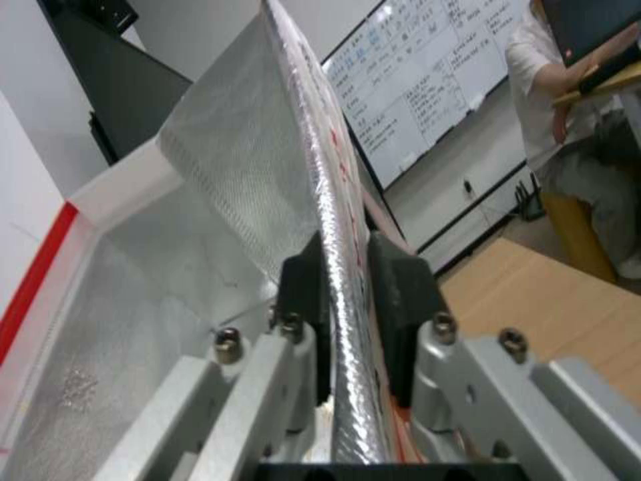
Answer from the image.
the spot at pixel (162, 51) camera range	264.5 cm
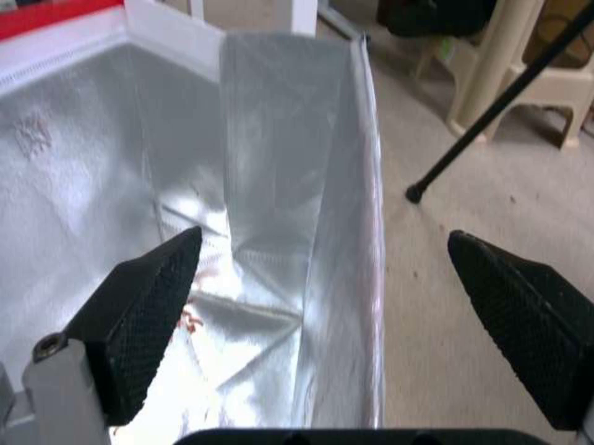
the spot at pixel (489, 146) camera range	76.2 cm
